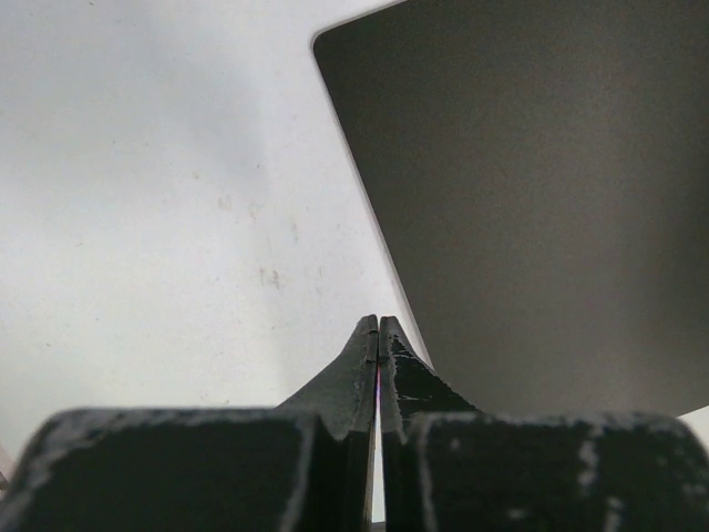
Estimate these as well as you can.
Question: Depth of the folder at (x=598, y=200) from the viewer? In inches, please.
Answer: Looks like 8.8 in.

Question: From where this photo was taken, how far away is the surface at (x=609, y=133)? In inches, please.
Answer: Looks like 8.2 in.

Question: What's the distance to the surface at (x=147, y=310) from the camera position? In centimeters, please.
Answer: Maybe 24.4 cm.

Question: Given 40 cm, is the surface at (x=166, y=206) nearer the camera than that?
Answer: yes

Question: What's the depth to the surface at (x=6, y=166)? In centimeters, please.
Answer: 20.1 cm.

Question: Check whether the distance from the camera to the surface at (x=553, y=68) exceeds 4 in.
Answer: yes

